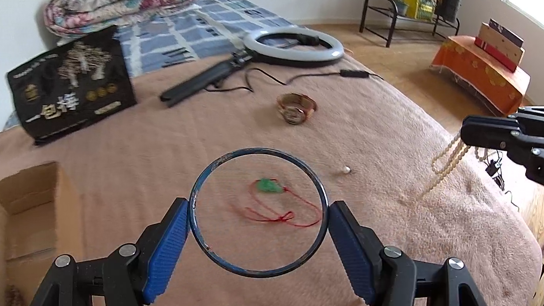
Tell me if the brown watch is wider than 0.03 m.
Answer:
Yes
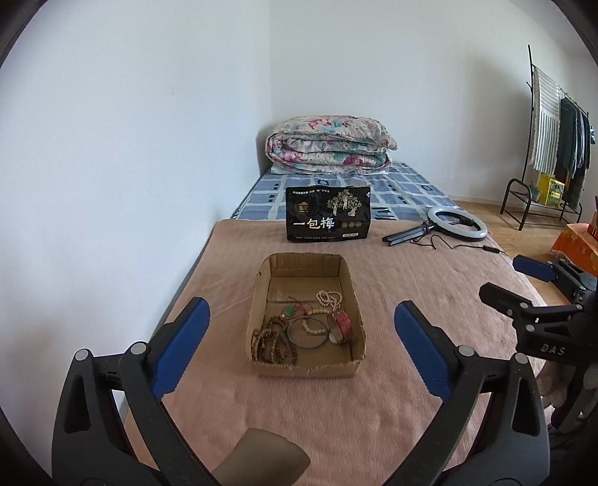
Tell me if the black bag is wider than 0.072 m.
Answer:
Yes
